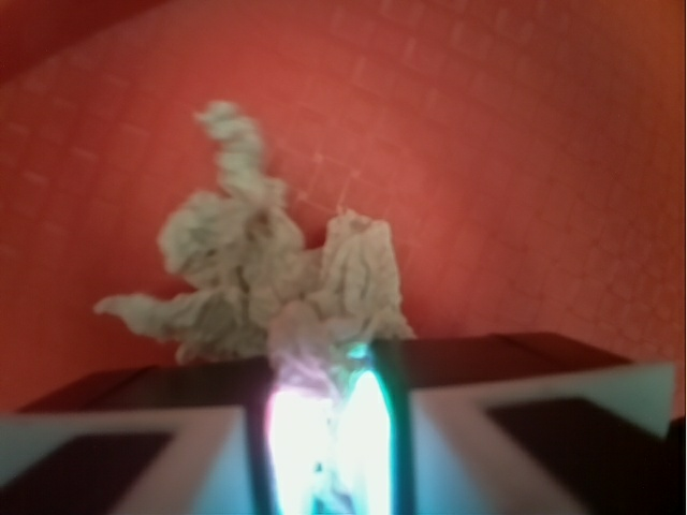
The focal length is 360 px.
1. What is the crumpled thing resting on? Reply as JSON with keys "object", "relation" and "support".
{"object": "crumpled whitish paper or tissue", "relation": "on", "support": "red textured surface"}
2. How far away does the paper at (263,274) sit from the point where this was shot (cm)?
approx. 6.8 cm
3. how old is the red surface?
Can't tell from a photo.
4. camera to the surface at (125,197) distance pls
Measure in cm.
approx. 6.9 cm
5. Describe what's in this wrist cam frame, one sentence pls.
A crumpled, twisted piece of whitish paper or tissue lies on a red textured surface, with the gripper and a bright glare at the bottom of the frame.
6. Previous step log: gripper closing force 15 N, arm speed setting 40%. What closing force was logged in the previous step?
15 N
